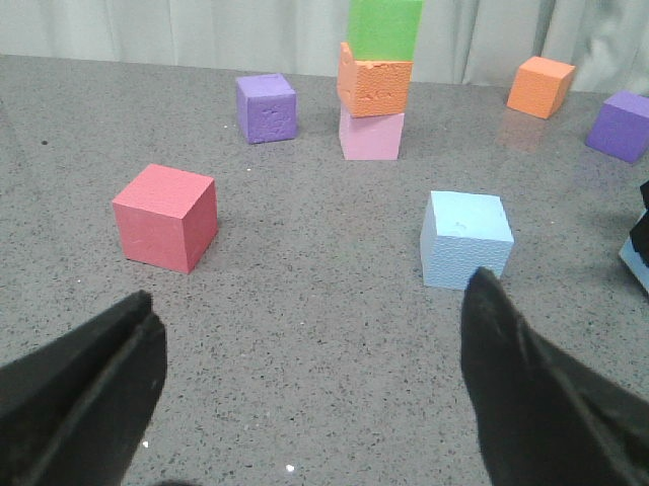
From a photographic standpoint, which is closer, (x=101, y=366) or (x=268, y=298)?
(x=101, y=366)

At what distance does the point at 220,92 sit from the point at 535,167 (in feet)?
1.396

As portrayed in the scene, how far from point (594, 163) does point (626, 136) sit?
0.048 metres

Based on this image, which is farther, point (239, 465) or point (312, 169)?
point (312, 169)

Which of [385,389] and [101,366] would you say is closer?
[101,366]

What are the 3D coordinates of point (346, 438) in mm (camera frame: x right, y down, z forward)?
(13, 138, 317)

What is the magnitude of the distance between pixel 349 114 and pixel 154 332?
47.6cm

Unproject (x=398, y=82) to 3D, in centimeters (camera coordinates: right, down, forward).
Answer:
(7.6, -14.5, 52.2)

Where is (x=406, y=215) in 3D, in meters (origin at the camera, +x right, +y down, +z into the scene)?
(0.082, -0.005, 0.503)

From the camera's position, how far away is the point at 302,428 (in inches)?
12.59

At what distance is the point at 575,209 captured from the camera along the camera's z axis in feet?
1.733

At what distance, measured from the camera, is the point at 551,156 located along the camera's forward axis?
61.4 centimetres

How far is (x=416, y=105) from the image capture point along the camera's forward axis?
70.4 cm

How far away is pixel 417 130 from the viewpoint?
647mm

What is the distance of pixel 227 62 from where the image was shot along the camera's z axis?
76.0cm

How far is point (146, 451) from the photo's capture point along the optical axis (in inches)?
11.95

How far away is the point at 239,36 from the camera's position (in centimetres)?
73.7

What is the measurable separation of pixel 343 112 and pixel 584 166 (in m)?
0.296

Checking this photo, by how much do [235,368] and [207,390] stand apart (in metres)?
0.024

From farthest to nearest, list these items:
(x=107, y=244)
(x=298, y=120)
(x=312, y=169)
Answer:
(x=298, y=120) > (x=312, y=169) > (x=107, y=244)

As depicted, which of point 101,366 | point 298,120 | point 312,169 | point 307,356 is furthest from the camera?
point 298,120

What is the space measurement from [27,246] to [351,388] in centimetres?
30.5

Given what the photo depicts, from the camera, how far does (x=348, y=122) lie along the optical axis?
1.831ft
